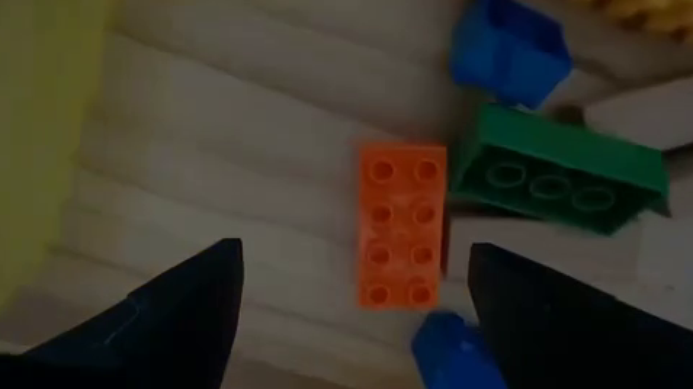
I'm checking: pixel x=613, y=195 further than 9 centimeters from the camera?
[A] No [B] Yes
B
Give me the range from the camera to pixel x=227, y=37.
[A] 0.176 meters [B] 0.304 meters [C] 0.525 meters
A
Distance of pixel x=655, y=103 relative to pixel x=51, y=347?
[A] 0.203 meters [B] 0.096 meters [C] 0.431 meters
A
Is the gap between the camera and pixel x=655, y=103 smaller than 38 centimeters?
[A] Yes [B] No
A
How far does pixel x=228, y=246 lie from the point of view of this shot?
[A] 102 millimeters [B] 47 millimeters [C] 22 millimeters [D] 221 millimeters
A
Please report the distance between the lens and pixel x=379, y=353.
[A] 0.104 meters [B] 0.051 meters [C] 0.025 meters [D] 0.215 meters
D
